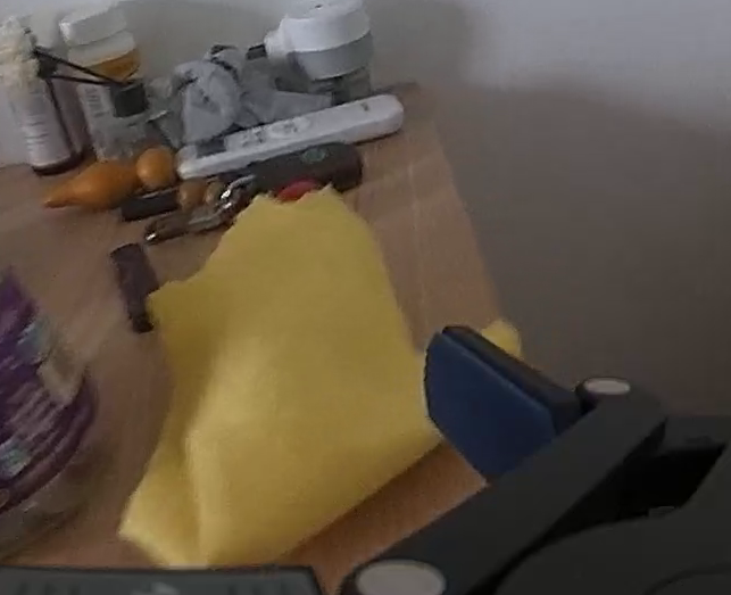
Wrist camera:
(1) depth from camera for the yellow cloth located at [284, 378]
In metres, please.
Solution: 0.281m
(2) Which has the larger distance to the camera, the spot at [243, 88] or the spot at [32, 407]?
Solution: The spot at [243, 88]
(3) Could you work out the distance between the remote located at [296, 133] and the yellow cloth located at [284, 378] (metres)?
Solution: 0.276m
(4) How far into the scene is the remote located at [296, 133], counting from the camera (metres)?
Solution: 0.524m
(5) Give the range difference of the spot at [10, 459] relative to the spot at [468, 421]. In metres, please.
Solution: 0.140m
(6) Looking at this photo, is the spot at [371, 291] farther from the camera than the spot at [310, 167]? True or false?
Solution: False
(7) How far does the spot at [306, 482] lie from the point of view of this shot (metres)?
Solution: 0.258m
